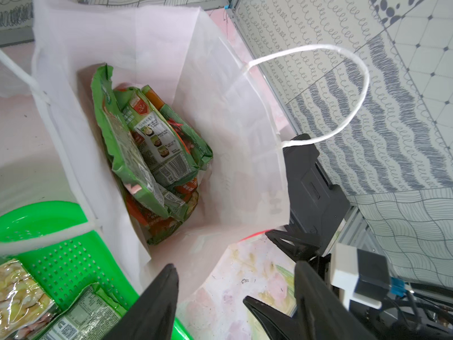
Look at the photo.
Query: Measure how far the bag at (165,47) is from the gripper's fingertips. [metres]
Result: Approximately 0.207 metres.
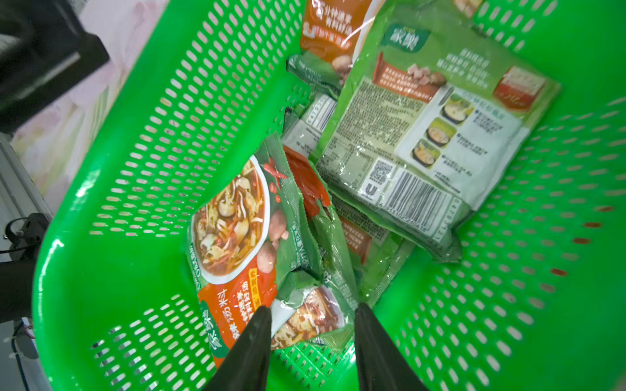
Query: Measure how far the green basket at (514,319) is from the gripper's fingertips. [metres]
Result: Approximately 0.086 metres.
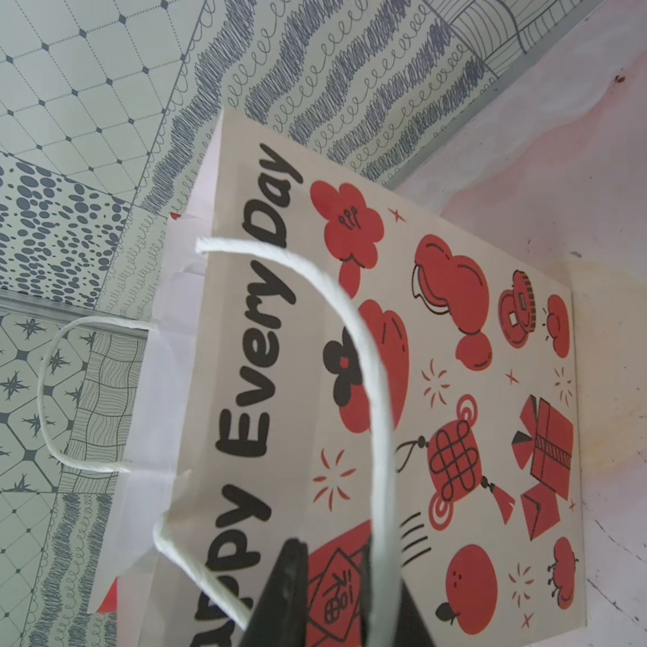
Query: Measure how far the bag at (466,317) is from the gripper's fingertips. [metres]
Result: Approximately 0.150 metres.
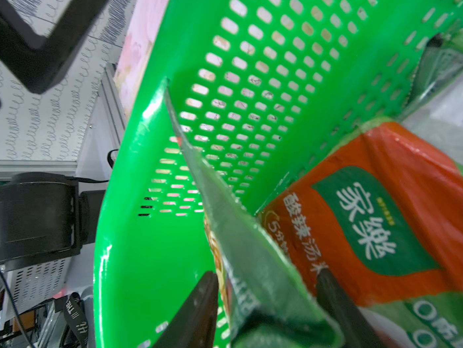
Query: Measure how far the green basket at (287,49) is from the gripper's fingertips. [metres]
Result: Approximately 0.101 metres.
